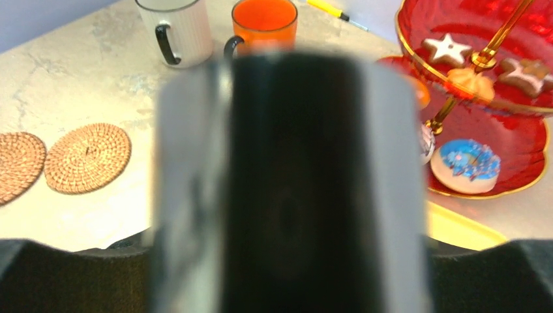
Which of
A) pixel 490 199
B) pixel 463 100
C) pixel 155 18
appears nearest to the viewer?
pixel 463 100

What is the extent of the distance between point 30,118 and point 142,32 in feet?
0.719

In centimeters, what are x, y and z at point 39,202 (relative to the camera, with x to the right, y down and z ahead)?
(-27.0, 4.6, 31.2)

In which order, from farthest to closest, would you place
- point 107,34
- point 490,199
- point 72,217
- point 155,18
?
point 107,34 → point 155,18 → point 490,199 → point 72,217

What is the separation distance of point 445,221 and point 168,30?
16.03 inches

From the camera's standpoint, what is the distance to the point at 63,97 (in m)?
0.397

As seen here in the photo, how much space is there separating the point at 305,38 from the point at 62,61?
39.0cm

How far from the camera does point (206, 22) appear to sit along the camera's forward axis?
40.4 cm

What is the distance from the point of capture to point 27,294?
0.037 metres

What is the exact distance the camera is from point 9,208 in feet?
1.010

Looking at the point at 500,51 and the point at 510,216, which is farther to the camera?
the point at 510,216

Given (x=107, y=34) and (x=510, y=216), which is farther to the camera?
(x=107, y=34)

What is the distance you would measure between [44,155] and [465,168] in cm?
49.2

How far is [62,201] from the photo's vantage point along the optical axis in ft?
1.031

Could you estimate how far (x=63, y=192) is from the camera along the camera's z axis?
1.041 ft

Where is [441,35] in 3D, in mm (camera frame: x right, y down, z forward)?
(166, -131, 293)

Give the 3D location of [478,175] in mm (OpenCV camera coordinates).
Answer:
(212, 16, 301)

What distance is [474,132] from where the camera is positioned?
0.377 meters

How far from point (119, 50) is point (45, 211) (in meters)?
0.277

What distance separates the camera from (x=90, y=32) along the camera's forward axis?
477 millimetres

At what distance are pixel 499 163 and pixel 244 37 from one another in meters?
0.334

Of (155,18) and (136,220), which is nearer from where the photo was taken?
(136,220)

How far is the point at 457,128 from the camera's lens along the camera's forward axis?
380 mm
